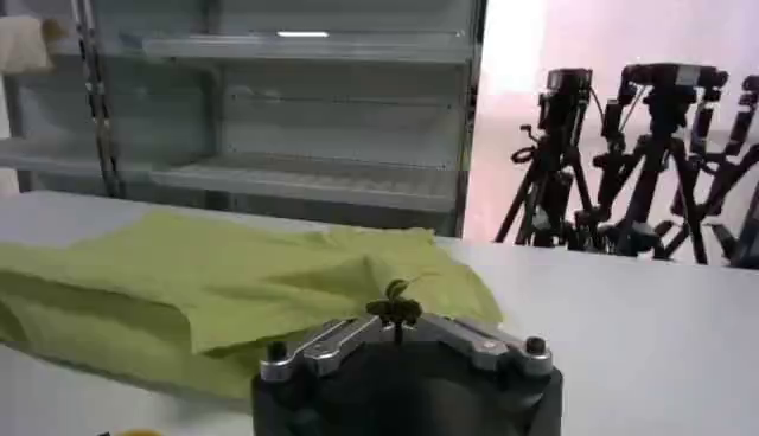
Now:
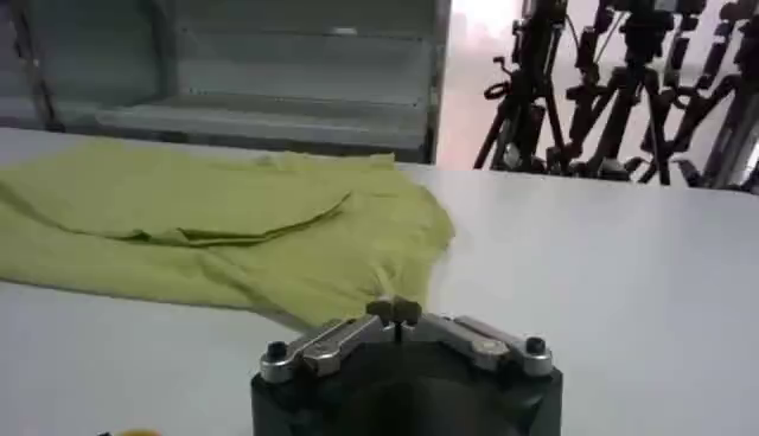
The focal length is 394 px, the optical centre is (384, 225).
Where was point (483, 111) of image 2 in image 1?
[509, 175]
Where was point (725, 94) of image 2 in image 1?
[754, 161]
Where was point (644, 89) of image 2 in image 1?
[671, 156]
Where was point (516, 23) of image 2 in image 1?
[542, 95]
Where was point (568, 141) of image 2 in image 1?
[596, 205]
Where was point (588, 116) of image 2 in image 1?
[616, 181]
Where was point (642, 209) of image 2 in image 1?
[674, 290]
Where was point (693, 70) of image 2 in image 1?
[719, 137]
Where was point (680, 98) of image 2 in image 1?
[708, 165]
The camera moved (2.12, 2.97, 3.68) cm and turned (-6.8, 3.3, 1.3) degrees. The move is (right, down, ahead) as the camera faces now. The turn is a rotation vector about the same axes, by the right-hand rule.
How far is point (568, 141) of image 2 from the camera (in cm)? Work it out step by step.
Match in image 1: (596, 205)
Lens distortion: small
Without the rotation = (596, 205) rotated by (6.8, -3.3, -1.3) degrees = (569, 154)
Shift in y = 154 − 141 = 13 px
Pixels from centre = 154 − 225 = -71 px
Depth = (focal length × move down − pixels from centre × move ahead) ÷ shift = (394 × 2.97 − (-71) × 3.68) ÷ 13 = (1170.18 − (-261.28)) ÷ 13 = 1431.46 ÷ 13 = 110.1 cm
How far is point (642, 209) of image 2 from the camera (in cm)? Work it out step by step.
Match in image 1: (674, 290)
Lens distortion: small
Without the rotation = (674, 290) rotated by (6.8, -3.3, -1.3) degrees = (638, 235)
Shift in y = 235 − 209 = 26 px
Pixels from centre = 235 − 225 = 10 px
Depth = (focal length × move down − pixels from centre × move ahead) ÷ shift = (394 × 2.97 − 10 × 3.68) ÷ 26 = (1170.18 − 36.8) ÷ 26 = 1133.38 ÷ 26 = 43.6 cm
